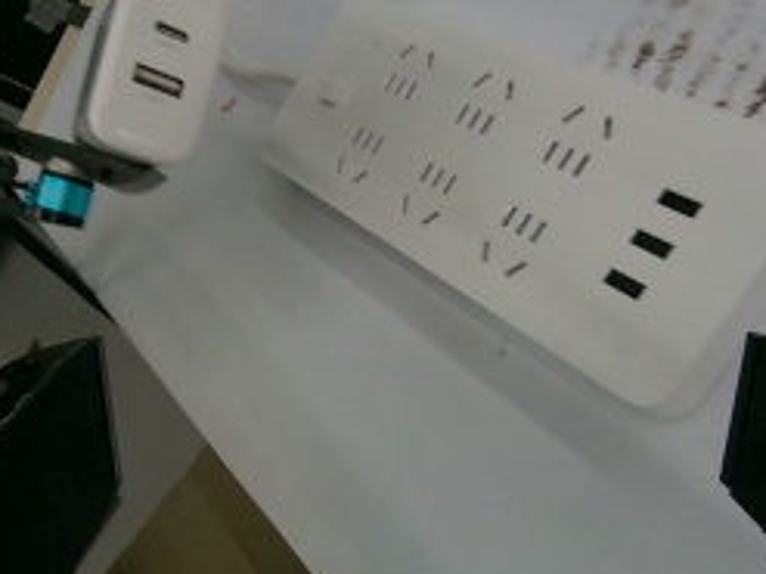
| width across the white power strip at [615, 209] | 3.3 inches |
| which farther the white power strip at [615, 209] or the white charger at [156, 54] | the white power strip |
